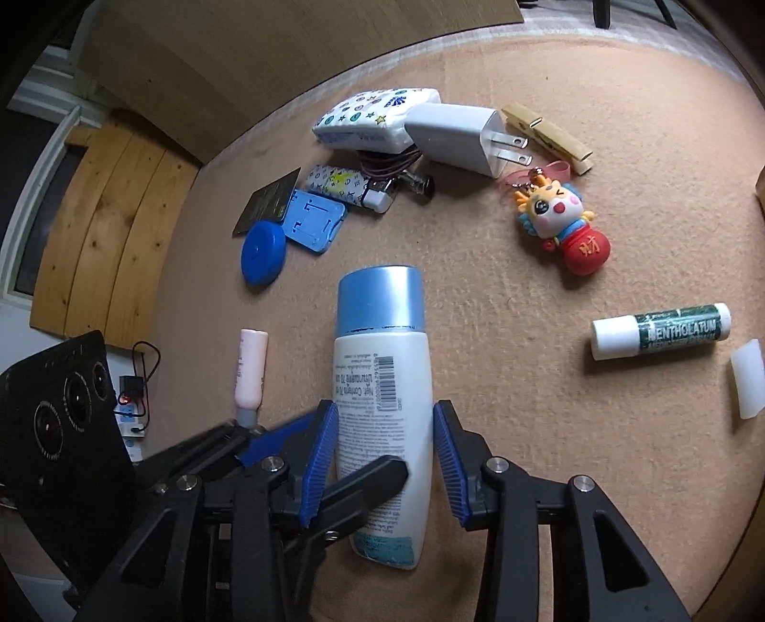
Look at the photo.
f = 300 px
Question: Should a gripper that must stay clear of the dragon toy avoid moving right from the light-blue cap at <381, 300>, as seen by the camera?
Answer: yes

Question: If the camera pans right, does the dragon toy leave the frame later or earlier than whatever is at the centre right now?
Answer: later

